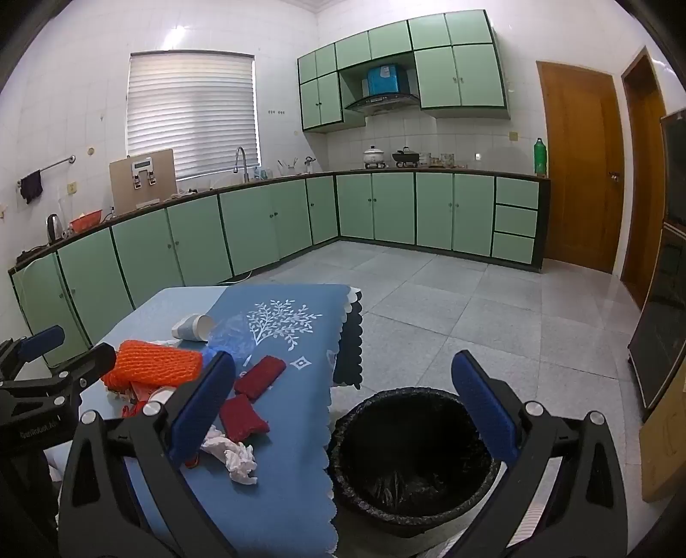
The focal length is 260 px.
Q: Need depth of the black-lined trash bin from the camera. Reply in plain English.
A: The z-distance from the camera to the black-lined trash bin is 0.57 m.
